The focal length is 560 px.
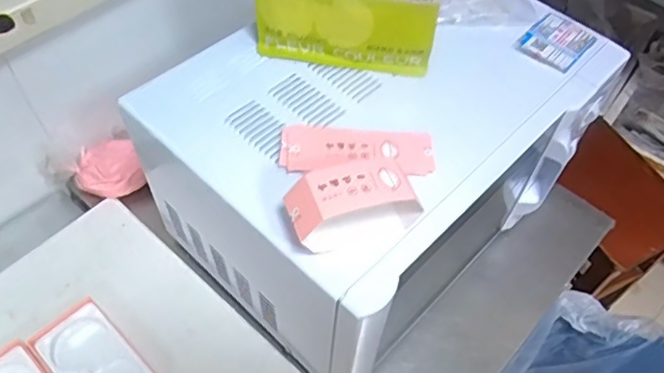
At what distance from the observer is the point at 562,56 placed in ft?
1.998

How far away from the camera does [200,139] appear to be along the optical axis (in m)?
0.526

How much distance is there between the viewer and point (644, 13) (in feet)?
5.151

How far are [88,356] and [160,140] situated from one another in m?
0.276

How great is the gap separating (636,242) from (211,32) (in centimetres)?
101.9

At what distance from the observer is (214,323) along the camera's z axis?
670mm

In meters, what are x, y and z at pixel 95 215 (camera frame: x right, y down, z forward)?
(-0.313, 0.038, 0.751)

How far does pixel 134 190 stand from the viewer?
0.777 metres

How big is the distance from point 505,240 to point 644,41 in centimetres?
119.2

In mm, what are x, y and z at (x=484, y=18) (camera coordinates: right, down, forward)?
(172, -190, 634)

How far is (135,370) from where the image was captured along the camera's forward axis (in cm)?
62.6

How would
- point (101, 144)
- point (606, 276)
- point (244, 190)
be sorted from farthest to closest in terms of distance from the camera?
point (606, 276)
point (101, 144)
point (244, 190)

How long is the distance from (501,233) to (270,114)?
1.317ft

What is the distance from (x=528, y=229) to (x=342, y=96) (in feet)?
1.248

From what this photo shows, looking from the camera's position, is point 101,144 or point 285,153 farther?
point 101,144

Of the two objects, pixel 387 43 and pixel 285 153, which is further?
pixel 387 43

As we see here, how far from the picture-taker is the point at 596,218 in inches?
31.71

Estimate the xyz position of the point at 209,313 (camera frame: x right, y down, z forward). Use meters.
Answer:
(-0.147, 0.153, 0.678)

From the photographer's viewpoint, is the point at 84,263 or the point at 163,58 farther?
the point at 163,58

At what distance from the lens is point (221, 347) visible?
65.3 centimetres

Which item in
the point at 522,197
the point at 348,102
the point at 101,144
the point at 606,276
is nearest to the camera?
the point at 348,102

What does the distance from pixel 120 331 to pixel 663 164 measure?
130.7 centimetres

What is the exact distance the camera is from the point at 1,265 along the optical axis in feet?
2.486
